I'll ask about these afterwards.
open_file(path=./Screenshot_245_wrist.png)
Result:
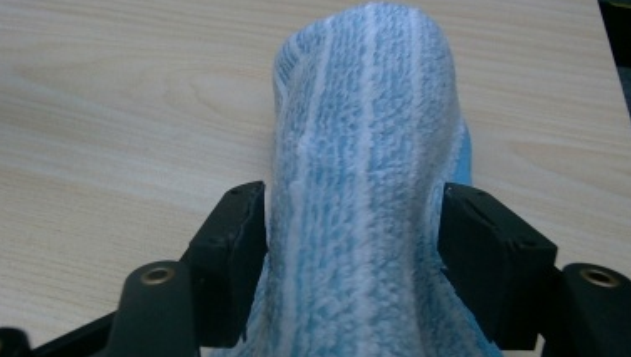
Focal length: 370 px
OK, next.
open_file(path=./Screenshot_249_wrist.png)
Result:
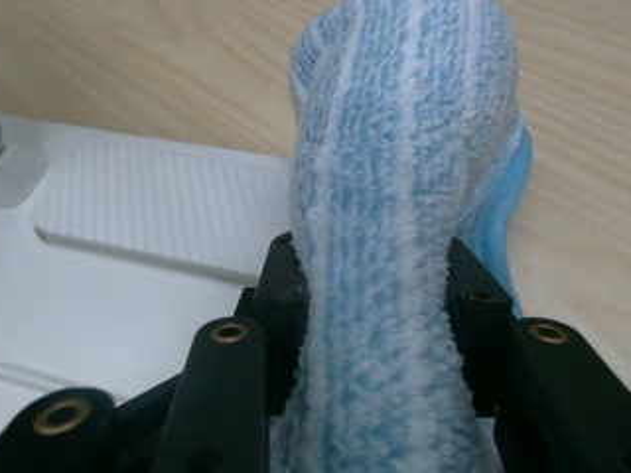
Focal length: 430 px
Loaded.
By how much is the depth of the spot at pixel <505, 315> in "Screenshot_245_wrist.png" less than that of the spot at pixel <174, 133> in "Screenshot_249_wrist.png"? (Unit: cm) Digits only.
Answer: 11.0
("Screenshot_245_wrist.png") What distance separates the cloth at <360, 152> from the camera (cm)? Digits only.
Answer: 8.8
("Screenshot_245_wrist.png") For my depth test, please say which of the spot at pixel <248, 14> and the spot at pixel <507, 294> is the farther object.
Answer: spot at pixel <248, 14>
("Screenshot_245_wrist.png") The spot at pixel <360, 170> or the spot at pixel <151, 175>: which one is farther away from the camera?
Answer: spot at pixel <151, 175>
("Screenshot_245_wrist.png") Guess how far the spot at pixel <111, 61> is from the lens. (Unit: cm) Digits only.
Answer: 19.4
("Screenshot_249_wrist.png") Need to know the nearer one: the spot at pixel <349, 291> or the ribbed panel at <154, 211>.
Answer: spot at pixel <349, 291>
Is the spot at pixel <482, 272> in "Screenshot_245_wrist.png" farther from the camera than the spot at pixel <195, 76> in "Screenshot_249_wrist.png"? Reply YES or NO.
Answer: NO
